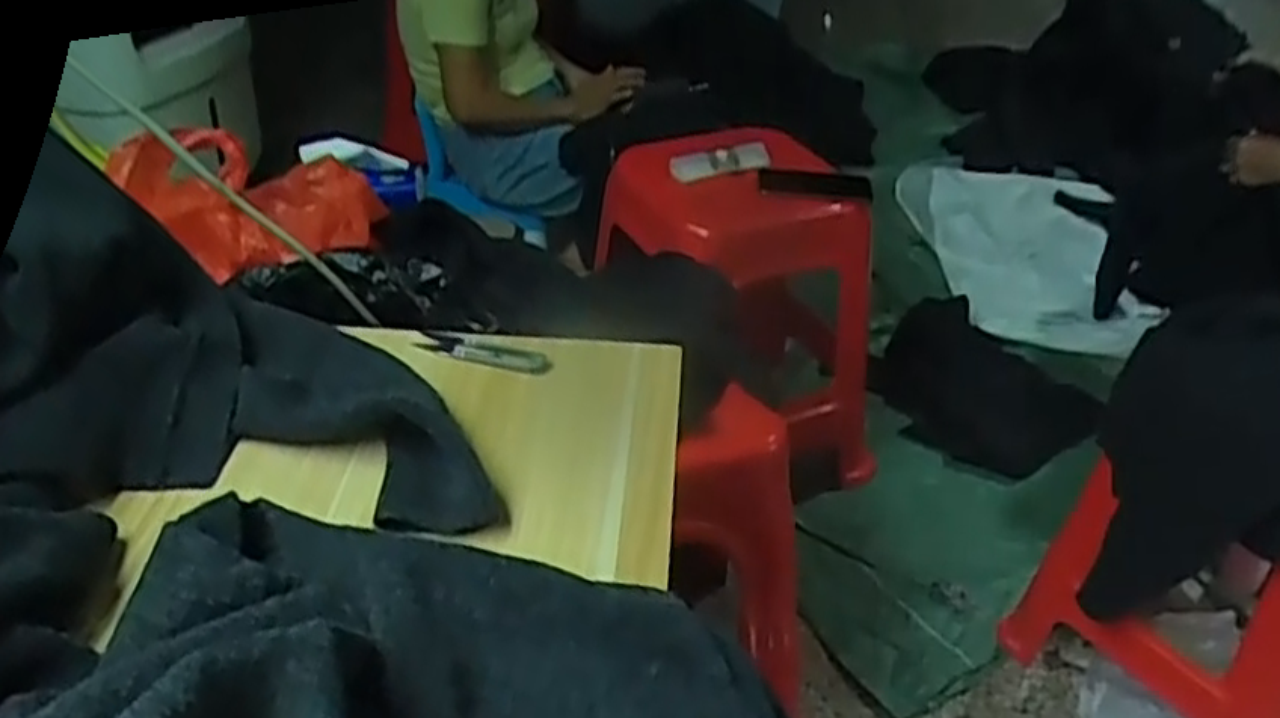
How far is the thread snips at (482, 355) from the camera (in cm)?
76.9
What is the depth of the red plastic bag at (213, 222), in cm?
105.1
